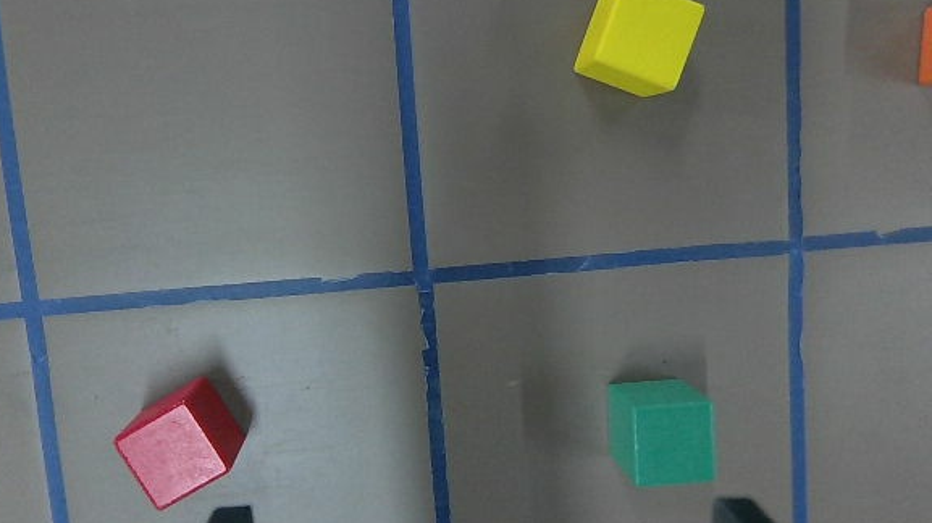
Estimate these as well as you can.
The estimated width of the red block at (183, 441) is 6.4 centimeters.
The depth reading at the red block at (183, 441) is 41.8 centimeters.
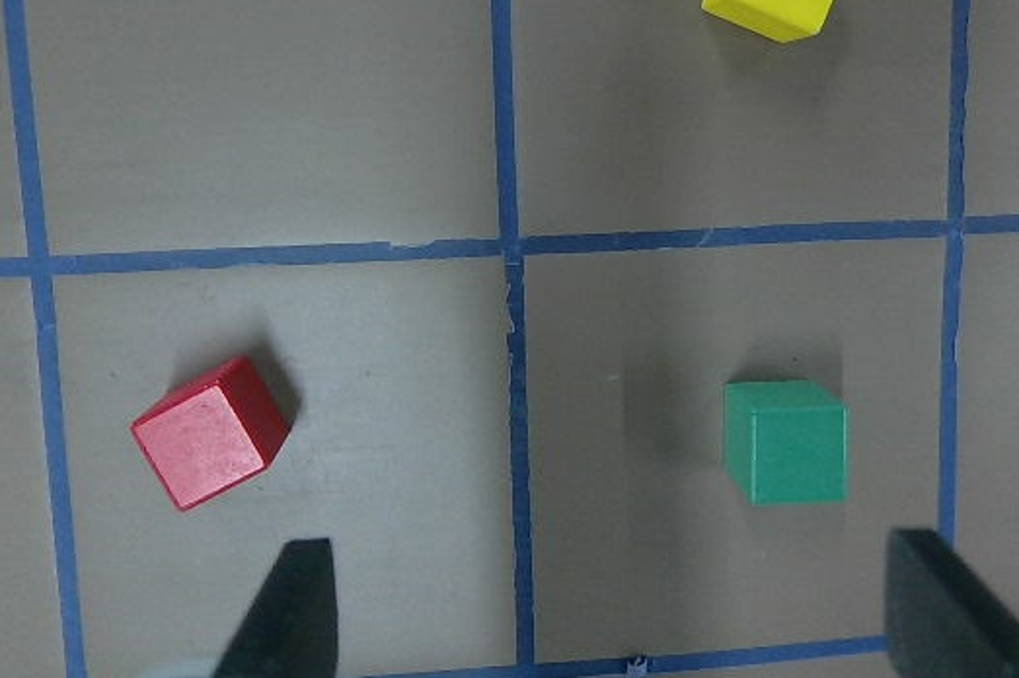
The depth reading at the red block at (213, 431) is 42.1 centimeters.
